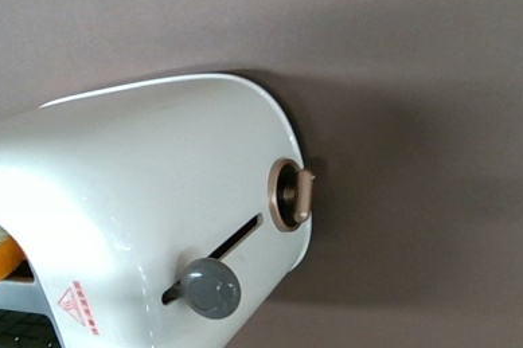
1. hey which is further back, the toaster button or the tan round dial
The tan round dial
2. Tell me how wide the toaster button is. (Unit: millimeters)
24 mm
